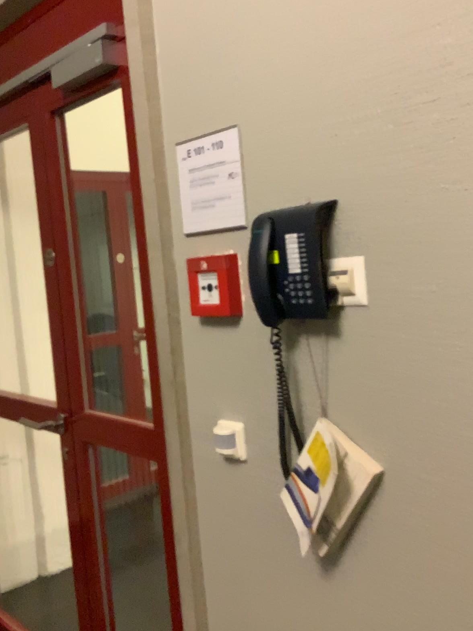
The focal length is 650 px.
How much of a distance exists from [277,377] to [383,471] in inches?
11.0

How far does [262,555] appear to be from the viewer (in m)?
1.44

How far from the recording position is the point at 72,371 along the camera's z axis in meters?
2.10

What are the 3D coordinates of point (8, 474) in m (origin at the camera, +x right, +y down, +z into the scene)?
(-1.12, 0.78, 3.25)

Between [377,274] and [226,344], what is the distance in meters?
0.44

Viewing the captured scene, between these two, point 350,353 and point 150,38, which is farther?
point 150,38

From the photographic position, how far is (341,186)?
1.16 meters

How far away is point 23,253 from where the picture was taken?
3.24 meters

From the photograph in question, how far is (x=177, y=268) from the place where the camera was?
1.51 meters

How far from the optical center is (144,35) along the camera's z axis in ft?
5.03

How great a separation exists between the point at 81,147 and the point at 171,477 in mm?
2943

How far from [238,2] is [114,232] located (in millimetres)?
2603

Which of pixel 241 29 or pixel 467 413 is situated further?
pixel 241 29

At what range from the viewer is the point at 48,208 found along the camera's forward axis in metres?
2.05

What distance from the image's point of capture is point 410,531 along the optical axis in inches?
45.0

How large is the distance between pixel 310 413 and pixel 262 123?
0.58 m

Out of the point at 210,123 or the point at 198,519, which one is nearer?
the point at 210,123

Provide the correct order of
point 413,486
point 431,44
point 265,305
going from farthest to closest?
point 265,305 > point 413,486 > point 431,44

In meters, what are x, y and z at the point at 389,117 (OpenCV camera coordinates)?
(0.25, -0.33, 1.06)

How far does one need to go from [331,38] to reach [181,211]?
0.53 metres

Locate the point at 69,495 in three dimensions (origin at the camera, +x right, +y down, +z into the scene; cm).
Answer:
(-53, 57, 211)

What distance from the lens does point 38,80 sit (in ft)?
6.77

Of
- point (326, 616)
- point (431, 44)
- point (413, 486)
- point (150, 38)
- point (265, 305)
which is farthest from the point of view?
point (150, 38)
